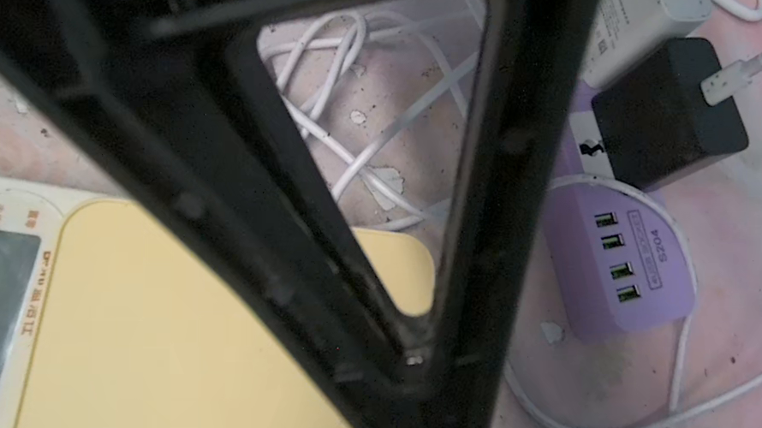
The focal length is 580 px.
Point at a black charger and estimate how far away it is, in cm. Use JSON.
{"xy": [665, 132], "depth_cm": 24.0}
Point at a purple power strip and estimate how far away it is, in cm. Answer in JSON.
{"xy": [625, 278], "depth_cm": 25.5}
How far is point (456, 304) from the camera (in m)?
0.077
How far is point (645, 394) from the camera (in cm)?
27.7
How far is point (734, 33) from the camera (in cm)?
38.9
